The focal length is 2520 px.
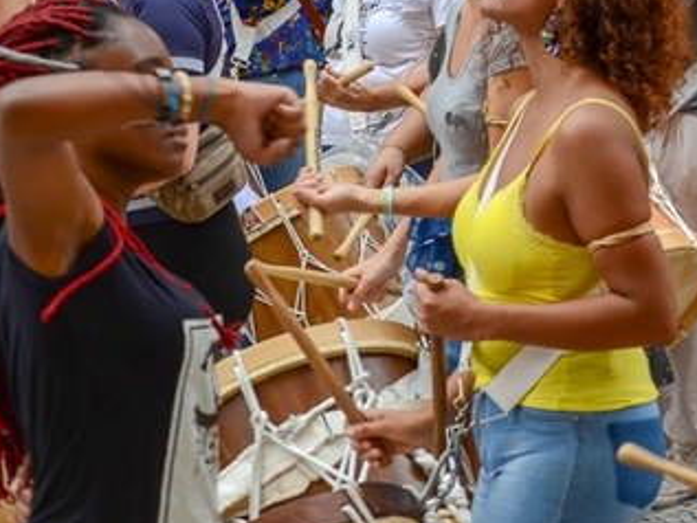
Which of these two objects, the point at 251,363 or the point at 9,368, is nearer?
the point at 9,368

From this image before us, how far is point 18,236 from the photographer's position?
115 inches

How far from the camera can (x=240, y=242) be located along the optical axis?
4898mm

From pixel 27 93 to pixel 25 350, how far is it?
362 mm

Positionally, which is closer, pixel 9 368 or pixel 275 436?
pixel 9 368

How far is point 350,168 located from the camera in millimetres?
5542

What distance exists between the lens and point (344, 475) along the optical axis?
12.2ft

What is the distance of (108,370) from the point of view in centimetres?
300

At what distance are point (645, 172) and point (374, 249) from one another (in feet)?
6.69

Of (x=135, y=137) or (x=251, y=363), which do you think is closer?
(x=135, y=137)

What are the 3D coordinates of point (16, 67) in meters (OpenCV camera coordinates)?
(-0.40, -0.23, 3.00)

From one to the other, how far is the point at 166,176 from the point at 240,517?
77 centimetres

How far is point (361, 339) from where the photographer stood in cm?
409

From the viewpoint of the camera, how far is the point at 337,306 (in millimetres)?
5354

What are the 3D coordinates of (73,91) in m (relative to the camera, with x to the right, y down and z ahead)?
(-0.30, -0.19, 2.79)

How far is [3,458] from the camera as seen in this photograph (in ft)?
10.3

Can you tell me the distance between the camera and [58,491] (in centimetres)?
305

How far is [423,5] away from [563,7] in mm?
1928

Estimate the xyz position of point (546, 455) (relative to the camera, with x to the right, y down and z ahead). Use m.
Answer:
(0.28, 0.28, 3.65)

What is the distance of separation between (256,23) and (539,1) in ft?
8.66

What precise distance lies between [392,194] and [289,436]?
0.54 meters
